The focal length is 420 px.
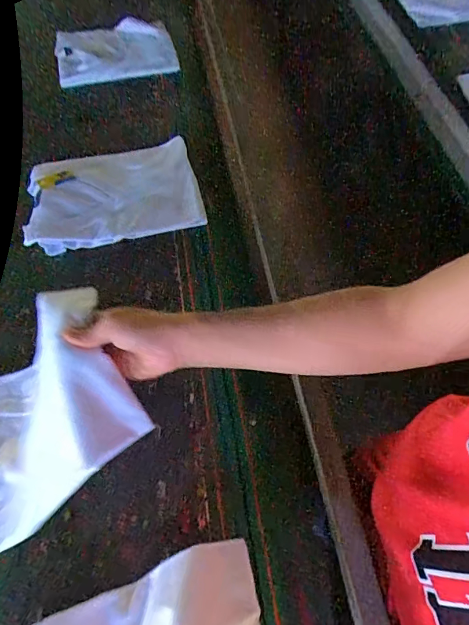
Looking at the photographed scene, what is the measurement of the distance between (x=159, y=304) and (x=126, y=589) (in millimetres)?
460

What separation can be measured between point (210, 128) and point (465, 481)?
960mm

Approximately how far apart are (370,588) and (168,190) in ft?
2.325

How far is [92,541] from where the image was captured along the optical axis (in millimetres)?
514

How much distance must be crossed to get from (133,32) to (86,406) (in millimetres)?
930

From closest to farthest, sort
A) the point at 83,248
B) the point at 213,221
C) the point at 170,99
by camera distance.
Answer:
the point at 83,248
the point at 213,221
the point at 170,99

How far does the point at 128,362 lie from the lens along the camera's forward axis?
18.94 inches

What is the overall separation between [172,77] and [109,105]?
16.9 cm

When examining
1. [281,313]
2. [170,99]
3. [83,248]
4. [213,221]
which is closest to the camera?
[281,313]

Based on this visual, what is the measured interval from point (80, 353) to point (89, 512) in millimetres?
213

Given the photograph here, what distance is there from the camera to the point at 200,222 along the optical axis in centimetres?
76.8

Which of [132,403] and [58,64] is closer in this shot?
[132,403]

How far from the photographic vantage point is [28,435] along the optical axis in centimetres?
53.2

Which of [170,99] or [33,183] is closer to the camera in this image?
[33,183]

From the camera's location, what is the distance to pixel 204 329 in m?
0.459

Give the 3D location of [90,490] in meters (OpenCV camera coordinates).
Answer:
(-0.183, 0.226, 0.533)

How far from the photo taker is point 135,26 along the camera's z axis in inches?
39.09

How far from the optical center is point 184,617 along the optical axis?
17.15 inches

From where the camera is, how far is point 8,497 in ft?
1.706

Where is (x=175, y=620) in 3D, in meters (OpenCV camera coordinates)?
(-0.060, 0.317, 0.431)

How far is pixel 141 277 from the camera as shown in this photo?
775 millimetres

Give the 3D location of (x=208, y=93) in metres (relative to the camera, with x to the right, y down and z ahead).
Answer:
(-0.059, -0.497, 0.957)

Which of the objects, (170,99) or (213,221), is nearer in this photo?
(213,221)
